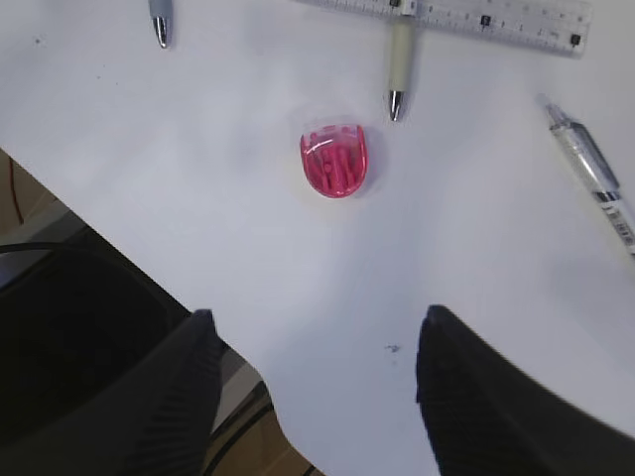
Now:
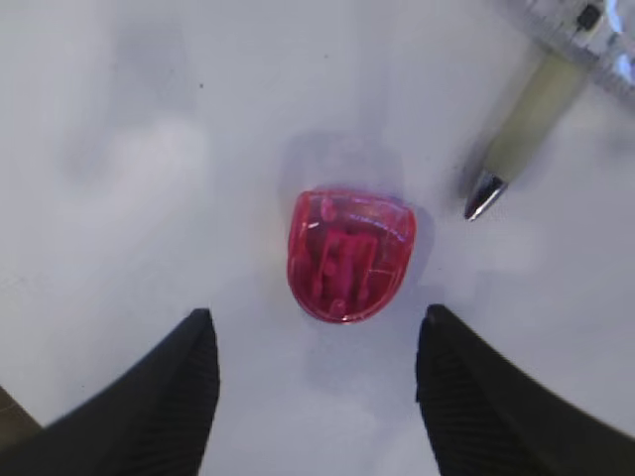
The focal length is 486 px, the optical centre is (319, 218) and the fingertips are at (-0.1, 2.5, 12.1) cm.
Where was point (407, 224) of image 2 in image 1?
[359, 132]
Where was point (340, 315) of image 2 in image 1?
[342, 192]
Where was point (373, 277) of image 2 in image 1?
[351, 165]
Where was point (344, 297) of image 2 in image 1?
[341, 181]
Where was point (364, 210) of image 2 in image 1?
[333, 132]
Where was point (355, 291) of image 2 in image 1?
[345, 176]
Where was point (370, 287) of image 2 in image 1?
[352, 171]
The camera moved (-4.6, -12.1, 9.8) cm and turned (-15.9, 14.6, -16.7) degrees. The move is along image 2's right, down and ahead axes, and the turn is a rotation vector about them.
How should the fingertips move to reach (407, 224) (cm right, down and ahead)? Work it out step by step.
Match in image 1: (359, 132)
Lens distortion: small
Corrected for the turn = (359, 132) rotated by (15.9, -14.6, 16.7) degrees = (280, -20)
Shift in y = -20 − 224 = -244 px
Pixels from centre = -20 − 218 = -238 px
Depth = (focal length × move down − pixels from centre × move ahead) ÷ shift = (486 × (-12.1) − (-238) × 9.8) ÷ (-244) = (-5880.6 − (-2332.4)) ÷ (-244) = -3548.2 ÷ (-244) = 14.5 cm
Right of the camera = (x − centre x) × depth ÷ focal length = (407 − 319) × 14.5 ÷ 486 = 2.6 cm
Down from the camera = (y − centre y) × depth ÷ focal length = (224 − 218) × 14.5 ÷ 486 = 0.2 cm
Offset = (right, down, depth) − fingertips = (2.6, 0.2, 14.5) − (-0.1, 2.5, 12.1) = (2.7, -2.3, 2.4) cm
Would the fingertips close on that exact spot? no
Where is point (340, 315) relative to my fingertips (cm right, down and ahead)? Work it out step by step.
Match in image 1: (342, 192)
Lens distortion: small
Corrected for the turn = (342, 192) rotated by (15.9, -14.6, 16.7) degrees = (243, 40)
Shift in y = 40 − 315 = -275 px
Pixels from centre = 40 − 218 = -178 px
Depth = (focal length × move down − pixels from centre × move ahead) ÷ shift = (486 × (-12.1) − (-178) × 9.8) ÷ (-275) = (-5880.6 − (-1744.4)) ÷ (-275) = -4136.2 ÷ (-275) = 15.0 cm
Right of the camera = (x − centre x) × depth ÷ focal length = (340 − 319) × 15.0 ÷ 486 = 0.6 cm
Down from the camera = (y − centre y) × depth ÷ focal length = (315 − 218) × 15.0 ÷ 486 = 3.0 cm
Offset = (right, down, depth) − fingertips = (0.6, 3.0, 15.0) − (-0.1, 2.5, 12.1) = (0.7, 0.5, 2.9) cm
Would the fingertips close on that exact spot? no
